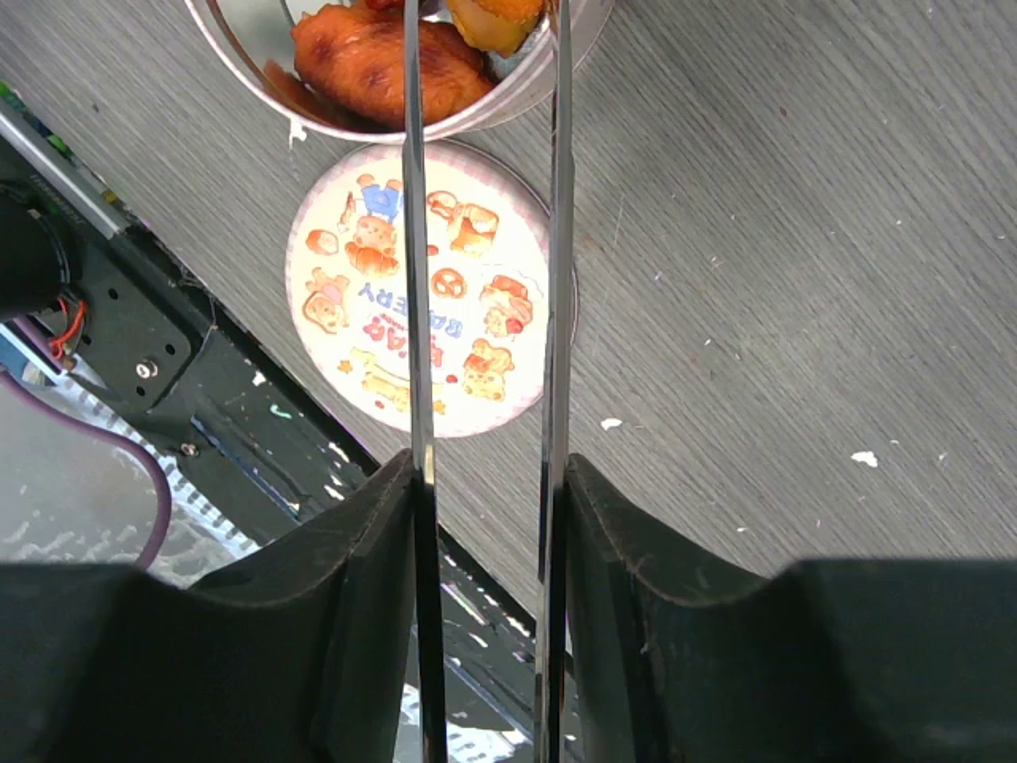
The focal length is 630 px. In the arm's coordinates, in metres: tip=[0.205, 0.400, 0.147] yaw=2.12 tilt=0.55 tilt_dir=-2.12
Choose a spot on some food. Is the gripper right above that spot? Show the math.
Food: at (493, 32)
Going straight down, the gripper lands at: (576, 317)
Gap right in the picture ≈ -0.028 m
Gap up in the picture ≈ 0.105 m
Picture right, in the arm's axes = (cos(yaw), sin(yaw)) = (cos(2.12), sin(2.12)) = (-0.522, 0.853)
Picture up, in the arm's axes = (-sin(yaw), cos(yaw)) = (-0.853, -0.522)
Move = gap right · picture right + gap up · picture up = -0.028 · (-0.522, 0.853) + 0.105 · (-0.853, -0.522) = (-0.075, -0.079) m
New position = tip + move = (0.205, 0.400) + (-0.075, -0.079) = (0.130, 0.321) m
Distance to move = √((-0.075)² + (-0.079)²) = 0.109 m
Lined up (within 0.02 m)? 0.109 ≥ 0.02, so no
